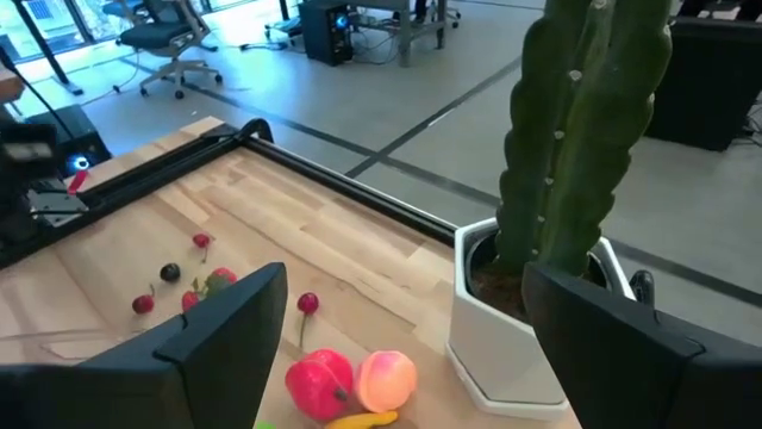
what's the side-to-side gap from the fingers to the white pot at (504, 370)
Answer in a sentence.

Lining my fingers up with the white pot at (504, 370) takes a sideways move of 0.088 meters to the right.

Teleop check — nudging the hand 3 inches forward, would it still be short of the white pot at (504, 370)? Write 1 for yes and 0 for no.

1

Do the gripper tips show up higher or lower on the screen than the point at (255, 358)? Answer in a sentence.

In the 2D image, the gripper tips appear higher than the point at (255, 358).

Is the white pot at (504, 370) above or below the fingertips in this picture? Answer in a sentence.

The white pot at (504, 370) appears below the fingertips in the picture.

